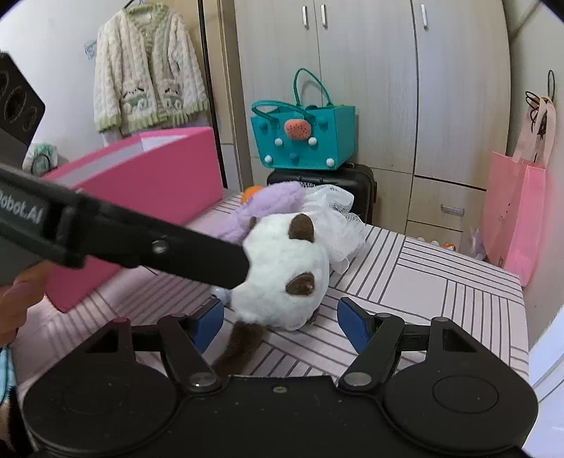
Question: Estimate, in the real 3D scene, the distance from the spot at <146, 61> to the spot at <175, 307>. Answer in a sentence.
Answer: The estimated distance from the spot at <175, 307> to the spot at <146, 61> is 119.8cm.

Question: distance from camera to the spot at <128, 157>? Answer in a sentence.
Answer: From the viewpoint of this photo, the spot at <128, 157> is 41.5cm away.

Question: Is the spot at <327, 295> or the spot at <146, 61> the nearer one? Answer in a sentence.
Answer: When the spot at <327, 295> and the spot at <146, 61> are compared by distance to the camera, the closer is the spot at <327, 295>.

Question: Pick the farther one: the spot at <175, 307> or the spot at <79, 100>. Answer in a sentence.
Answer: Of the two, the spot at <175, 307> and the spot at <79, 100>, the farther is the spot at <79, 100>.

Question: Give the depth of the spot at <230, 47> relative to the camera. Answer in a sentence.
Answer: The spot at <230, 47> has a depth from the camera of 100.6cm.

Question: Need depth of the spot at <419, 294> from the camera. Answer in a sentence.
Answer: The spot at <419, 294> has a depth from the camera of 20.6cm.

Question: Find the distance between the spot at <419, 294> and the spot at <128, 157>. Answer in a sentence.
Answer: distance from the spot at <419, 294> to the spot at <128, 157> is roughly 50.0cm

